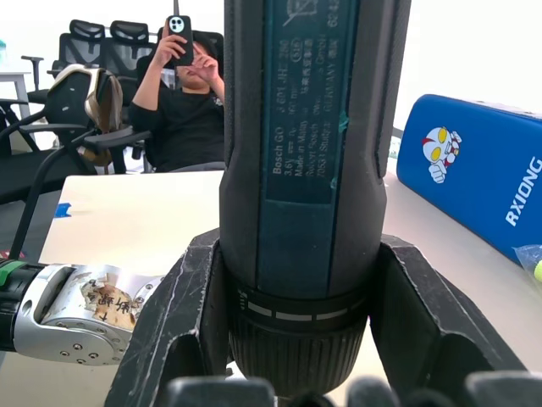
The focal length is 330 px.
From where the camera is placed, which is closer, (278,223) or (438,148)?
(278,223)

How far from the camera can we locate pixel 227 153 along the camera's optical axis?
68 mm

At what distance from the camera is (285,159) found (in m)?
0.06

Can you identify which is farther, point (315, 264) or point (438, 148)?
point (438, 148)

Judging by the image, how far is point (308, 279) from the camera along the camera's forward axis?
6.7 cm

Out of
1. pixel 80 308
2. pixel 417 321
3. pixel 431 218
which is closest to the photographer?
pixel 417 321

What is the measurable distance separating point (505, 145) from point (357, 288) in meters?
0.54

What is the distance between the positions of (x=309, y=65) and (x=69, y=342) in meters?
0.20

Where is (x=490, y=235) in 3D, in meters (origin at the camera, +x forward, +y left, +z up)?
(0.507, -0.332, -0.054)

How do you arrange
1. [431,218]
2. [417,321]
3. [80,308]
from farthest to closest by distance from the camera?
[431,218] → [80,308] → [417,321]

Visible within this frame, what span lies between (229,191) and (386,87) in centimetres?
3.6

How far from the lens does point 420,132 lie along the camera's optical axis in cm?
65.7

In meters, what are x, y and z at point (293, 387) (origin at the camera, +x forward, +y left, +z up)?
(0.081, -0.005, -0.046)

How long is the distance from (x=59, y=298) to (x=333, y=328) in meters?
0.18

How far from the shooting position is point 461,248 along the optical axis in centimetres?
49.6

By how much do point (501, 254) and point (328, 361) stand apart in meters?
0.53

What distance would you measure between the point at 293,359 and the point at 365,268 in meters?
0.03

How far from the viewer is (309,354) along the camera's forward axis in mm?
75

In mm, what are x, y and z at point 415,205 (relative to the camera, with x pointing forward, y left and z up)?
(619, -263, -10)

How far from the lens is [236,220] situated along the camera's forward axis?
0.07 m

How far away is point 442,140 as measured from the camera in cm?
60.3

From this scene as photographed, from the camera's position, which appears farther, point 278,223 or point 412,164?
point 412,164

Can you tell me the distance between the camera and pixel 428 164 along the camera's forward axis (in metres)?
0.63
